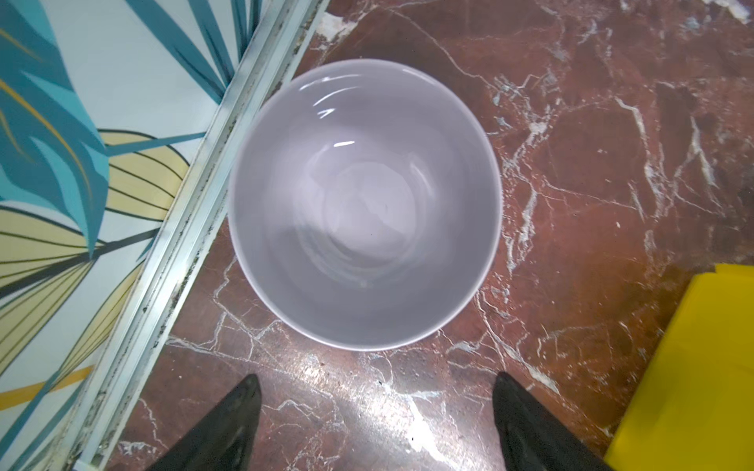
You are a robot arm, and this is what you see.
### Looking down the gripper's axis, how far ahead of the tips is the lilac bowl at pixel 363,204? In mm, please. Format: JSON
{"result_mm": 141}

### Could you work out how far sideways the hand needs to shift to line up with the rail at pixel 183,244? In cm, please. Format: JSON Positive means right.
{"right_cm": -16.9}

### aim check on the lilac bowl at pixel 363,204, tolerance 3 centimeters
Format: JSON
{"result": true}

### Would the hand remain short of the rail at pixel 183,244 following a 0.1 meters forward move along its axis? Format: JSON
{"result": true}

